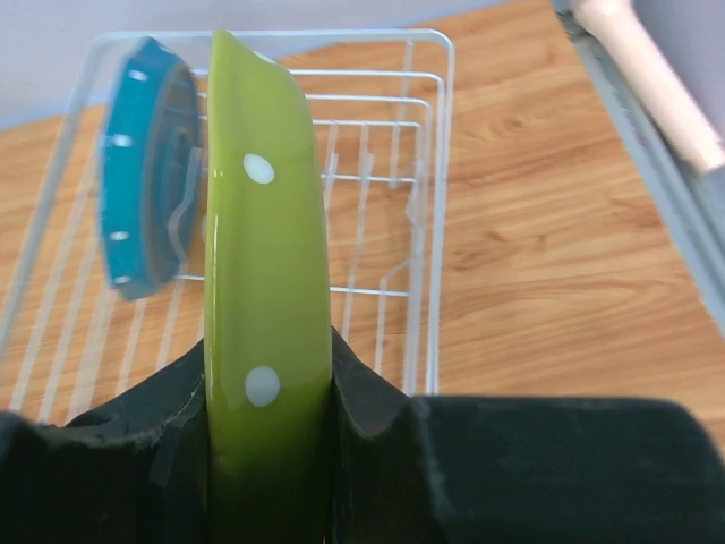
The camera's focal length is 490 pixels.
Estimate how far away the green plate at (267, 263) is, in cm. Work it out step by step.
Physical span ≈ 2.4 cm
Opposite edges: (207, 278), (328, 275)
Span in pixels = √((328 − 207)² + (278 − 275)²) = 121 px
Distance = focal length × physical span / span in pixels = 490 × 2.4 / 121 = 9.7 cm
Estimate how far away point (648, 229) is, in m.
0.418
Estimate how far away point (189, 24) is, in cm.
48.9
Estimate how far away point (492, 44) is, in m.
0.509
